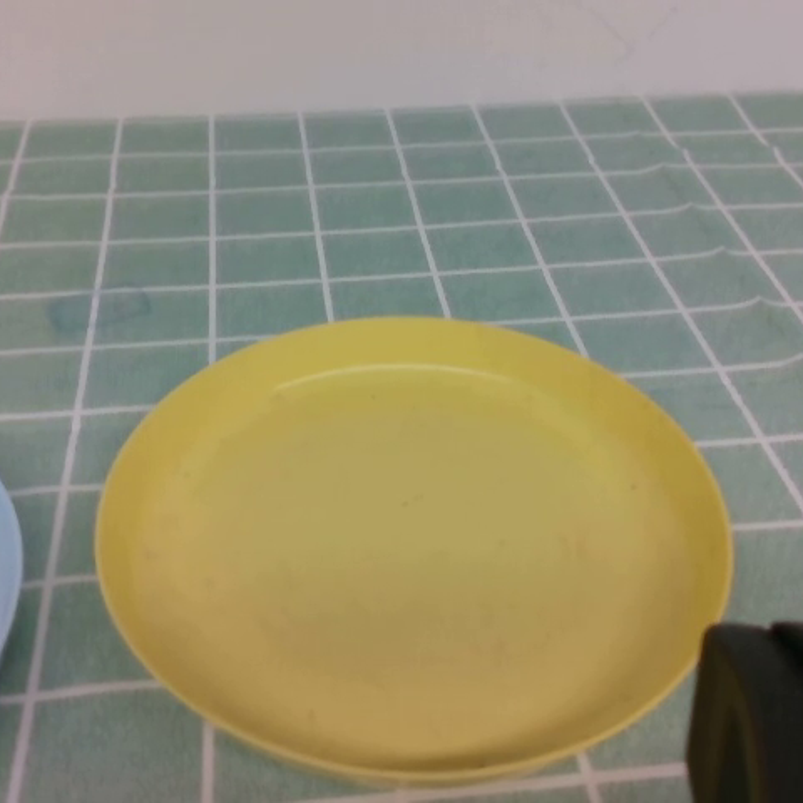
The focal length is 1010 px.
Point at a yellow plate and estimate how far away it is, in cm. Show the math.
Location: (407, 536)
Edge pixels: (96, 551), (731, 551)
Span in pixels = 731 - 96 = 635 px
Actual span ~ 18.6 cm
Distance from the camera = focal length * actual span / span in pixels = 1010 * 18.6 / 635 = 29.6 cm
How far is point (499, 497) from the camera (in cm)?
33.4
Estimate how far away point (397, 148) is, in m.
0.502
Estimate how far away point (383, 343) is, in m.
0.381
